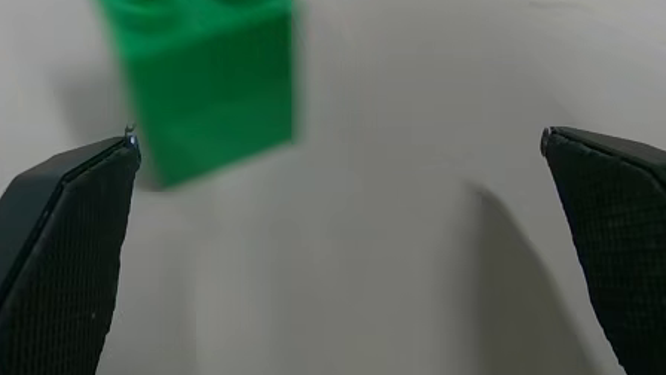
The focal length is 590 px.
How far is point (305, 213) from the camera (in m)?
0.116
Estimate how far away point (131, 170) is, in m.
0.104
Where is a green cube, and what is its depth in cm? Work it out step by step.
Location: (196, 9)
Endpoints: (123, 65), (293, 7)
Size in the image = sqrt((293 - 123)^2 + (65 - 7)^2) = 180 px
Actual size: about 3.0 cm
Distance from the camera = focal length * actual size / size in the image = 590 * 3.0 / 180 = 9.8 cm
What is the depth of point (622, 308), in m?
0.078
